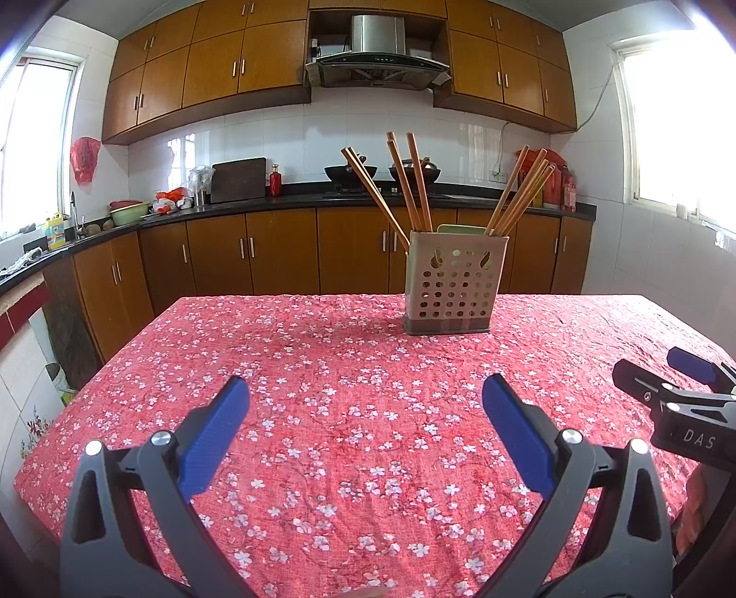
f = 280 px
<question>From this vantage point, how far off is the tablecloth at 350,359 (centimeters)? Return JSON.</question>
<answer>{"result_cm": 33.3}</answer>
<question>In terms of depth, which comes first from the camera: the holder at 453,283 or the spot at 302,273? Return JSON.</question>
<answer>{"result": "holder at 453,283"}</answer>
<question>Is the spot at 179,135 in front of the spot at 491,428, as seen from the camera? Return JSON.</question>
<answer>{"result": false}</answer>
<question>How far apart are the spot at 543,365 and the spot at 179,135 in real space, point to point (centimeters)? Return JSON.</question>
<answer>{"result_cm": 250.2}</answer>
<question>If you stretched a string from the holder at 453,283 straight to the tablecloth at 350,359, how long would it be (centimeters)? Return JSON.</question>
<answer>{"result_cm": 16.6}</answer>
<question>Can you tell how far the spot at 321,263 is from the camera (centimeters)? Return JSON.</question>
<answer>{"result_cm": 148.4}</answer>
